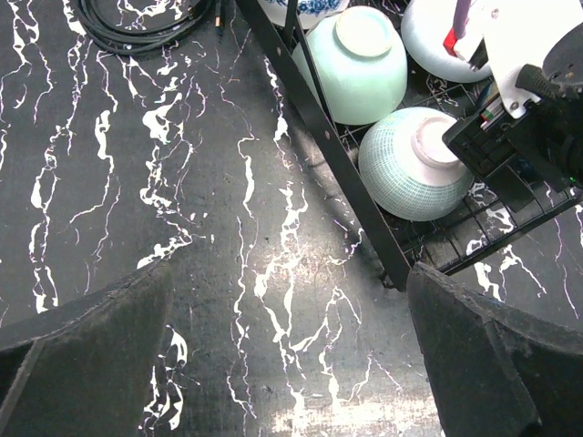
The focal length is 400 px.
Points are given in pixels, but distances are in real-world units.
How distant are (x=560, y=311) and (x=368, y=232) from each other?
0.22m

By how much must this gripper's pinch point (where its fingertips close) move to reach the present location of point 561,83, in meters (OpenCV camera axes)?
(0.128, -0.083, 0.034)

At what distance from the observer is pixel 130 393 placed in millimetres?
112

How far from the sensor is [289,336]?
1.166 feet

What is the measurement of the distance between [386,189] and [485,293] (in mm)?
148

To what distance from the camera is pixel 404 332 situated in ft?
1.20

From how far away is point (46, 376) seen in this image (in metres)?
0.07

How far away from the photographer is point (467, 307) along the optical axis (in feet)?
0.32

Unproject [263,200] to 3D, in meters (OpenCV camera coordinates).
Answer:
(-0.027, -0.017, 0.387)

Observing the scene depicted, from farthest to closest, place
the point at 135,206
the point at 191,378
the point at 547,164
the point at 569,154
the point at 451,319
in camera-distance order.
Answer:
the point at 135,206 > the point at 191,378 > the point at 547,164 > the point at 569,154 > the point at 451,319

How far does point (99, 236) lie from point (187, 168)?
10.2cm

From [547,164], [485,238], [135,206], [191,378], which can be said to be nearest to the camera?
[547,164]

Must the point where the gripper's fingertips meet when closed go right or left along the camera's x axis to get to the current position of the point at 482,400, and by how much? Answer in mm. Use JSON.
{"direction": "right", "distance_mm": 46}

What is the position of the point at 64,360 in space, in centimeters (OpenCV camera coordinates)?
(-4.6, 2.9, 8.0)

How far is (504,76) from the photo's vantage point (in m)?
0.24

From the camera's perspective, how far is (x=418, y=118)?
0.34m

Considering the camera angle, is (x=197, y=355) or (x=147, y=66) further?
(x=147, y=66)

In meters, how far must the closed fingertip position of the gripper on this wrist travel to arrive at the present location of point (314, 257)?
0.23

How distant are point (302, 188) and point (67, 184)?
224 millimetres

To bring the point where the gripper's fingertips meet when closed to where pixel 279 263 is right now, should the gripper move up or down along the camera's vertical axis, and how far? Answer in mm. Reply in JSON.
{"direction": "down", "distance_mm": 23}

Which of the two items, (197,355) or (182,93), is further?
(182,93)

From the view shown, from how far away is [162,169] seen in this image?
386mm

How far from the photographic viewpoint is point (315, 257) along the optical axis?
377 mm

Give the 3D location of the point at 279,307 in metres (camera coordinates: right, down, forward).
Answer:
(-0.011, 0.081, 0.361)

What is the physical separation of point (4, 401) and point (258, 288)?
303 mm

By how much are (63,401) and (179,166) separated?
1.073 ft

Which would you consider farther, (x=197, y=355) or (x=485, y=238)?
(x=485, y=238)
